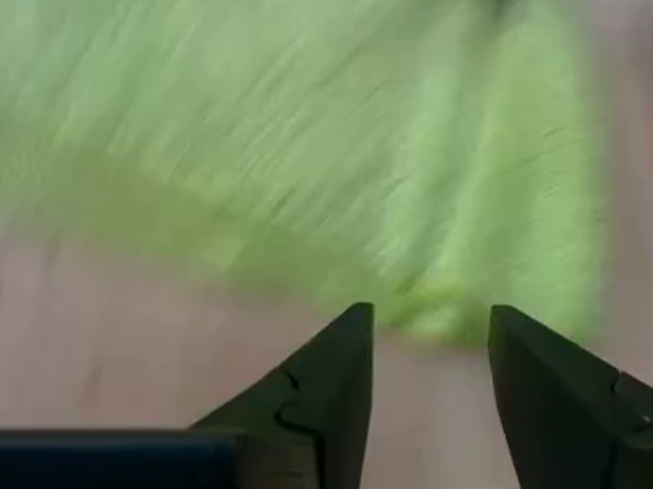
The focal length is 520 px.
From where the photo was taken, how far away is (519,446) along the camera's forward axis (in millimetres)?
85

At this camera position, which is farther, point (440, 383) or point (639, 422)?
point (440, 383)

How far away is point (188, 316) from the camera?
12.8 cm

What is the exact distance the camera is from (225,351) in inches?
5.03

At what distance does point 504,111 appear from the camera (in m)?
0.164

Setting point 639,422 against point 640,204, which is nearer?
point 639,422

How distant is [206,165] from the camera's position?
137 millimetres

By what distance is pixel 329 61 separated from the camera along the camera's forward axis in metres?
0.153

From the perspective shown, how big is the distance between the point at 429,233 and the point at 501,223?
2.5 centimetres

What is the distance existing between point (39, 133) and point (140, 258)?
37mm

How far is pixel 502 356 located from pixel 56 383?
0.094 m

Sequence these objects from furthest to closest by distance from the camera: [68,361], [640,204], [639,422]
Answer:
[640,204], [68,361], [639,422]

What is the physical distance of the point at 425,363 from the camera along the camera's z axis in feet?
0.453

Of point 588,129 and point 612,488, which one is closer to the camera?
point 612,488

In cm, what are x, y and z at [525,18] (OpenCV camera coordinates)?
(7.0, -8.0, 17.5)

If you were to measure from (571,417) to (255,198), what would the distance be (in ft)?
0.312

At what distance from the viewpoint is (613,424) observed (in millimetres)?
57

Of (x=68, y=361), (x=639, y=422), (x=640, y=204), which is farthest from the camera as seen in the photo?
(x=640, y=204)

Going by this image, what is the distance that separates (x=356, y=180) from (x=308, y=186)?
0.014 metres

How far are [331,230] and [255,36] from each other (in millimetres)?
59

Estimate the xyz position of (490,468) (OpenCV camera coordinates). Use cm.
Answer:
(4.4, 6.1, 13.5)

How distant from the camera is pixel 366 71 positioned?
0.155 meters

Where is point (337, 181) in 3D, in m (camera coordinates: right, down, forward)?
(0.004, -0.017, 0.145)
